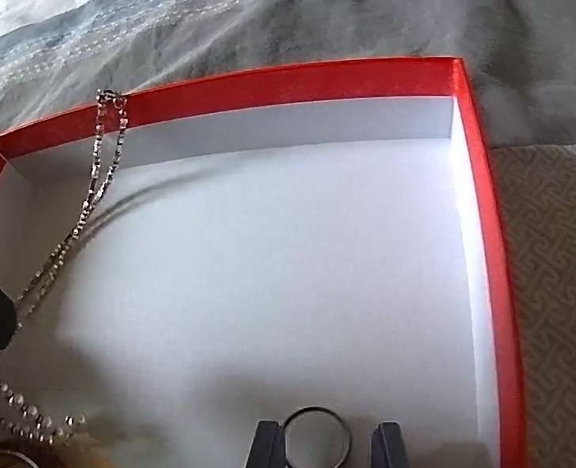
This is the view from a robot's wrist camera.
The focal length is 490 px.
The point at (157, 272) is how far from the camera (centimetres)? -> Approx. 17.4 centimetres
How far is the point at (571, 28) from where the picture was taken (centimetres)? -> Approx. 22.2 centimetres
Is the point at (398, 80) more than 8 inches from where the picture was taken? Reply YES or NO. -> NO
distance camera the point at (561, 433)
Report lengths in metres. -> Approx. 0.111 metres
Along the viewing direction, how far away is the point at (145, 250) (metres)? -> Approx. 0.181 metres
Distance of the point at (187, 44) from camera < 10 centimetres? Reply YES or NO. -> NO
